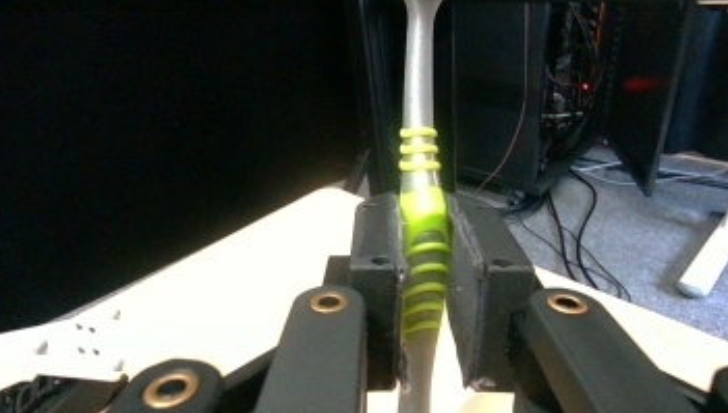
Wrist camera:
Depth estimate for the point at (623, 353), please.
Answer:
Roughly 59 millimetres.
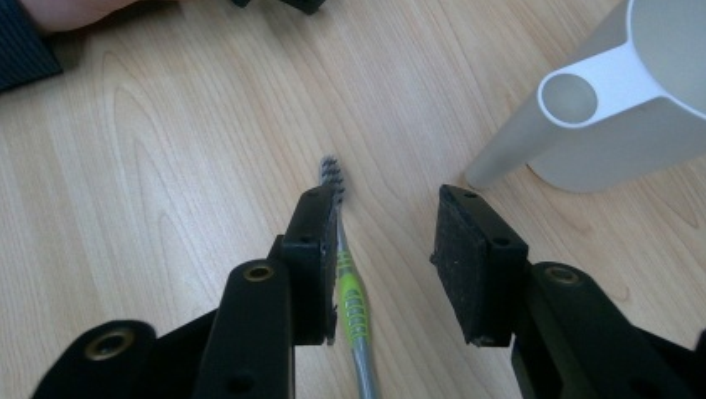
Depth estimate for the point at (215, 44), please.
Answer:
Roughly 238 millimetres.
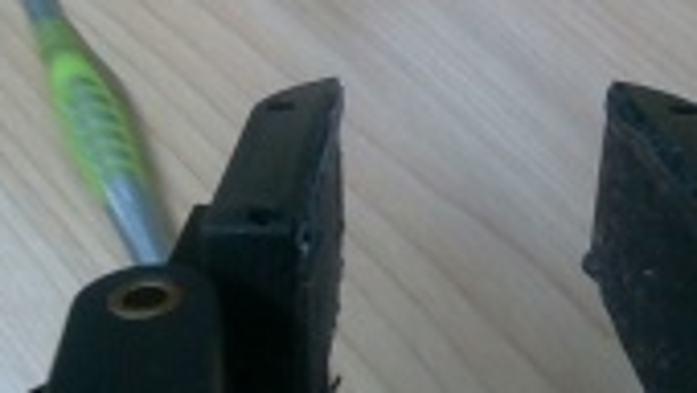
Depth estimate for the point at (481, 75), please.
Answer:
Roughly 202 millimetres.
